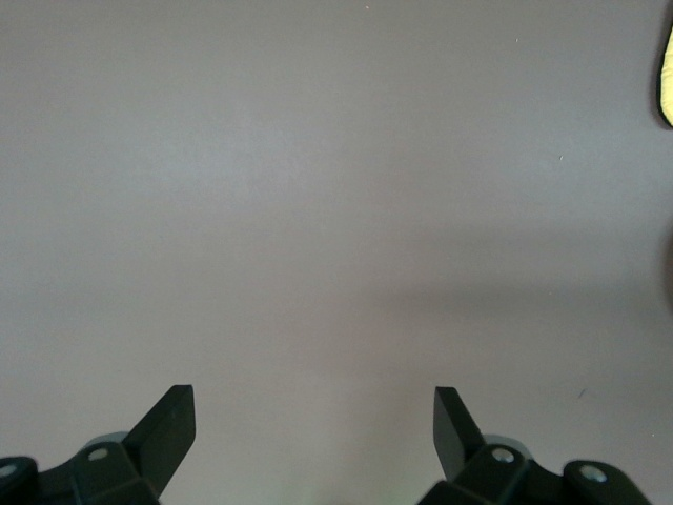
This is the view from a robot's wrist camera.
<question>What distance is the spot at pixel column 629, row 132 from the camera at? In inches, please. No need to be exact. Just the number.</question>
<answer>23</answer>
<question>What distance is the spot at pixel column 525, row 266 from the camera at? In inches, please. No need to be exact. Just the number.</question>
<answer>25</answer>
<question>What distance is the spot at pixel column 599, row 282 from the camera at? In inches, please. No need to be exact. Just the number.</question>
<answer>25</answer>
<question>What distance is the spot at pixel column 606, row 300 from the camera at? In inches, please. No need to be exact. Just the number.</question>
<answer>25</answer>
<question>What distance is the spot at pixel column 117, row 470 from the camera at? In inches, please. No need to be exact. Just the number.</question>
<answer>4</answer>
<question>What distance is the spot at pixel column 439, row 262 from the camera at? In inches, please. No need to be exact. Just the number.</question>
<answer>25</answer>
